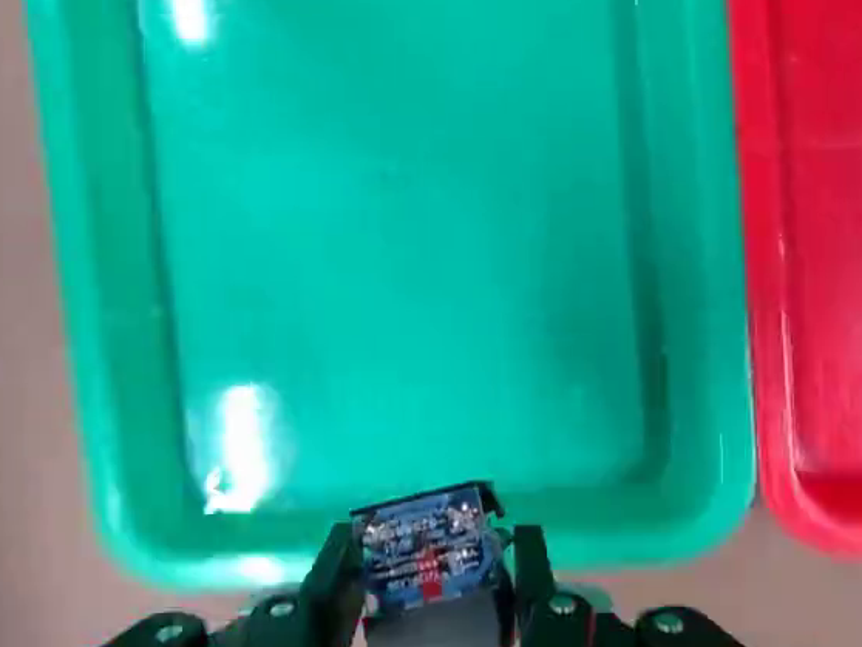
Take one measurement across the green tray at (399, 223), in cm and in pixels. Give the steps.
Physical size ~ 26.7 cm
Edges: (62, 279), (740, 242)
Size in pixels = sqrt((740 - 62)**2 + (279 - 242)**2) = 679 px
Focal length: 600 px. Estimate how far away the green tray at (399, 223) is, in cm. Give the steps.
Depth = focal length * physical size / size in pixels = 600 * 26.7 / 679 = 23.6 cm
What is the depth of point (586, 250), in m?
0.249
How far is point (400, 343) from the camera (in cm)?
25.8
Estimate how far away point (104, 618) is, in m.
0.277
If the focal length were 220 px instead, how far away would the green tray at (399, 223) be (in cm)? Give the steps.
Depth = focal length * physical size / size in pixels = 220 * 26.7 / 679 = 8.7 cm
